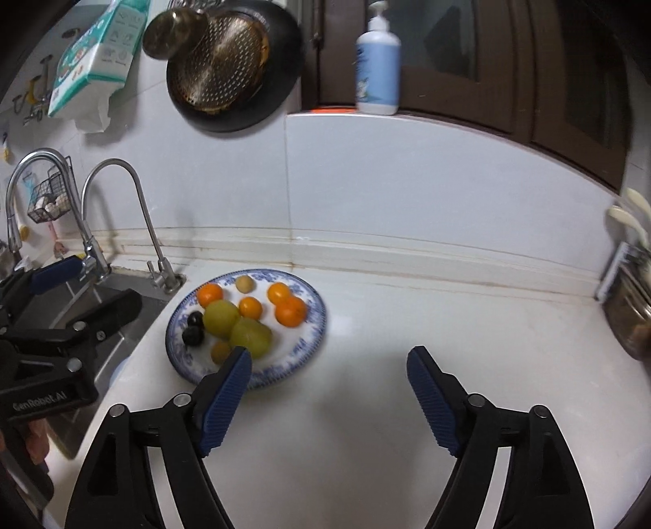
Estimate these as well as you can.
<question>To widen the gap between the soap bottle at [376, 100] and the small orange at [211, 292] by moving only the small orange at [211, 292], should it be shoved right or left in the image?</question>
<answer>left</answer>
<question>If you stood facing the lens, would the small orange at [211, 292] be on your right compared to the soap bottle at [376, 100]?</question>
<answer>yes</answer>
<question>In image coordinates where y increases downward, which object has the smaller y value: the small orange at [211, 292] or the soap bottle at [376, 100]?</question>
<answer>the soap bottle</answer>
<question>If the items were numbered upward starting from the bottom of the picture, which of the glossy orange at [292, 309] or the soap bottle at [376, 100] gets the larger number?</question>
<answer>the soap bottle</answer>
